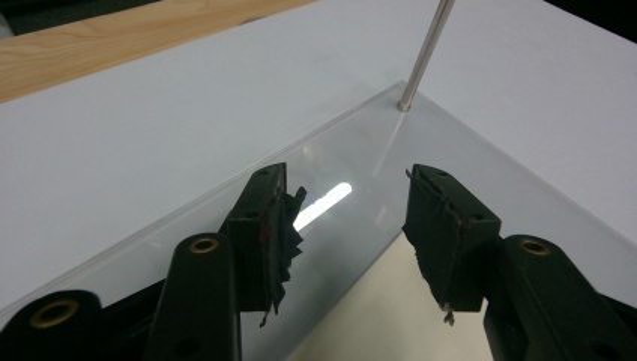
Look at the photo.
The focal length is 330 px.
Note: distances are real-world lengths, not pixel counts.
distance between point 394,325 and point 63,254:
130 mm
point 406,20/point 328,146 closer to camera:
point 328,146
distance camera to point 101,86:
182 mm
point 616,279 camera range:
148 mm
